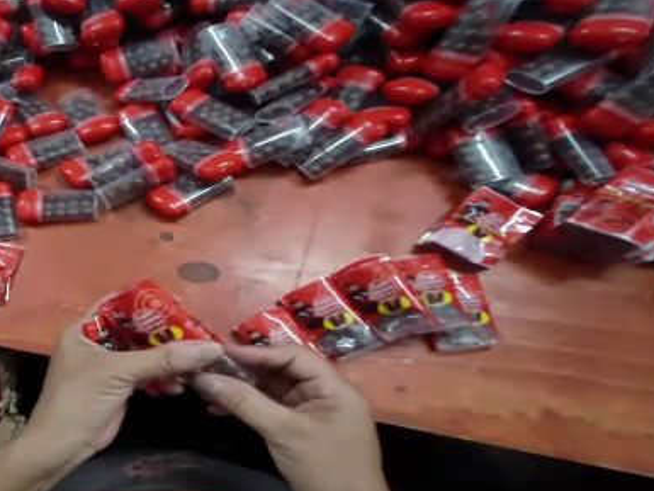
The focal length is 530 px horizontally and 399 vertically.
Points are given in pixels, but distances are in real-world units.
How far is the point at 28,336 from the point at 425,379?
0.977 feet

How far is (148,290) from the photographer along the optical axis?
0.897 ft

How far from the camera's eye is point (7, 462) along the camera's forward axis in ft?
0.744

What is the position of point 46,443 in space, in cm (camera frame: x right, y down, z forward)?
(-13.6, 13.5, 23.6)

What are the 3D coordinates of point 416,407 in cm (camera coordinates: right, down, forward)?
(6.0, 15.1, 42.0)

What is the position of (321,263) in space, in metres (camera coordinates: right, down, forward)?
(-0.006, 0.018, 0.457)

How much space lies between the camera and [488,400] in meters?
0.438

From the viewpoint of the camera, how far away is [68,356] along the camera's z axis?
0.266m

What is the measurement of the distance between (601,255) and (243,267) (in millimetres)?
253

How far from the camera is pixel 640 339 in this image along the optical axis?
0.493 metres

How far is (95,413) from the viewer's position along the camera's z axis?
250 millimetres

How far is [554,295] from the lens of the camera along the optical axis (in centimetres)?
48.8

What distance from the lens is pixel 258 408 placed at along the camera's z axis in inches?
10.95

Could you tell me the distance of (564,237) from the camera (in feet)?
1.648

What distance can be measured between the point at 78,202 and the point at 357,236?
0.751 ft
